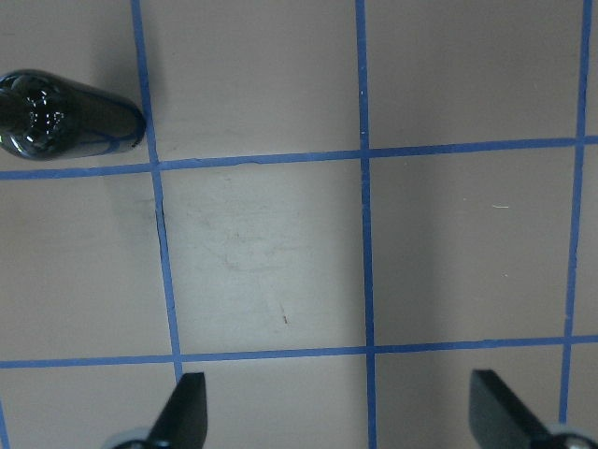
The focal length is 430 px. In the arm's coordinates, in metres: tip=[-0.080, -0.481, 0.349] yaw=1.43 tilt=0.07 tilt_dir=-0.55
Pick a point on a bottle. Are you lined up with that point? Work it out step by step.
Bottle: pixel (54, 117)
Where the gripper would land: (320, 223)
Error right in the picture ≈ -0.207 m
Error up in the picture ≈ 0.112 m
Picture right, in the arm's axes = (cos(yaw), sin(yaw)) = (cos(1.43), sin(1.43)) = (0.140, 0.990)
Picture up, in the arm's axes = (-sin(yaw), cos(yaw)) = (-0.990, 0.140)
Move = error right · picture right + error up · picture up = -0.207 · (0.140, 0.990) + 0.112 · (-0.990, 0.140) = (-0.140, -0.189) m
Target = tip + move = (-0.080, -0.481) + (-0.140, -0.189) = (-0.220, -0.670) m
Distance to move = √((-0.140)² + (-0.189)²) = 0.235 m
Lined up (within 0.02 m)? 0.235 ≥ 0.02, so no
